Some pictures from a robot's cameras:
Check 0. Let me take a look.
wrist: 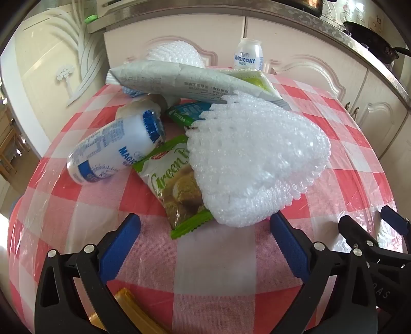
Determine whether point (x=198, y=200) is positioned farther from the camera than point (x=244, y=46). no
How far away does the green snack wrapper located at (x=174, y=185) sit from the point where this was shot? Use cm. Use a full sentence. The depth at the green snack wrapper located at (x=174, y=185) is 11.0 cm.
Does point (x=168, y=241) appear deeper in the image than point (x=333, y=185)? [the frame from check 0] no
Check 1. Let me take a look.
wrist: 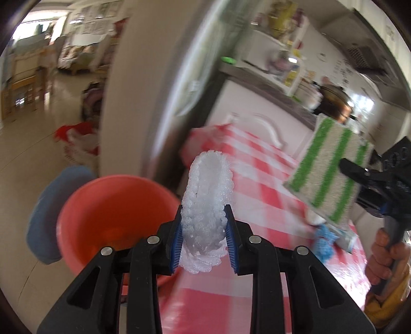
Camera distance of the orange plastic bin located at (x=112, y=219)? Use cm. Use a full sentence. Looking through the camera, the orange plastic bin located at (x=112, y=219) is about 32.0 cm away.
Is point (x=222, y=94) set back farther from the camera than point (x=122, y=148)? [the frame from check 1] yes
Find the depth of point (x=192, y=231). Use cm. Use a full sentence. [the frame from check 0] Point (x=192, y=231) lies at roughly 11.4 cm from the camera.
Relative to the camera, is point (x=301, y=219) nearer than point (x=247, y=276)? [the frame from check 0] no
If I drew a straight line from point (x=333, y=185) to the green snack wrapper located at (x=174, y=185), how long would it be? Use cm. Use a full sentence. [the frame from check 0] The segment joining point (x=333, y=185) and the green snack wrapper located at (x=174, y=185) has a length of 16.9 cm.
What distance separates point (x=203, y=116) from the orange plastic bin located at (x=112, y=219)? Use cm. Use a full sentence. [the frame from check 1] The straight-line distance between point (x=203, y=116) and the orange plastic bin located at (x=112, y=219) is 54.1 cm.
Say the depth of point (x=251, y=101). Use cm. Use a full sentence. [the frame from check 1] The z-distance from the camera to point (x=251, y=101) is 55.0 cm.
